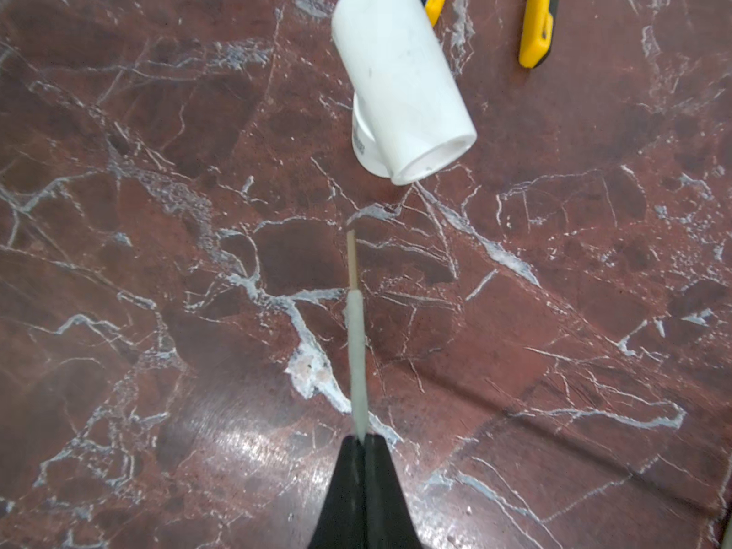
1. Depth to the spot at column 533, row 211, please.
16.3 cm.
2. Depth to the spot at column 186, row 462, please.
14.6 cm.
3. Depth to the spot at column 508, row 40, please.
16.7 cm.
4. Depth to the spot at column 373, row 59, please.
10.5 cm.
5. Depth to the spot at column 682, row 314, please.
16.4 cm.
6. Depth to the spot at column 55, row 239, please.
14.8 cm.
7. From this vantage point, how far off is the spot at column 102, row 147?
15.2 cm.
